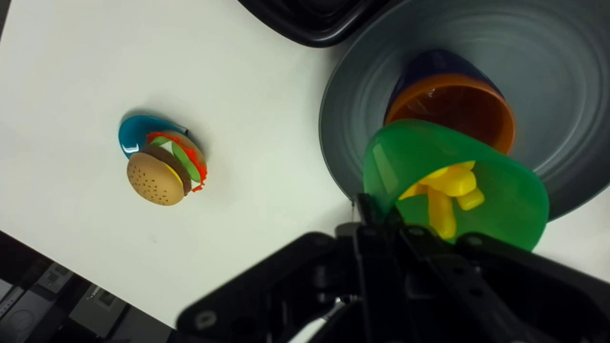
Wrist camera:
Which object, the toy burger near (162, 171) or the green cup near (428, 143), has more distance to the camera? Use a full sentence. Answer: Between the toy burger near (162, 171) and the green cup near (428, 143), the greater distance from the camera belongs to the toy burger.
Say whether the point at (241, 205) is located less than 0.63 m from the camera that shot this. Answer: Yes.
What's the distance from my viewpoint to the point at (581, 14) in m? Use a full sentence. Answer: The point at (581, 14) has a depth from the camera of 0.233 m.
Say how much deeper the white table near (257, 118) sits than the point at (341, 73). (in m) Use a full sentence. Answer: The range offset of the white table near (257, 118) beyond the point at (341, 73) is 0.081 m.
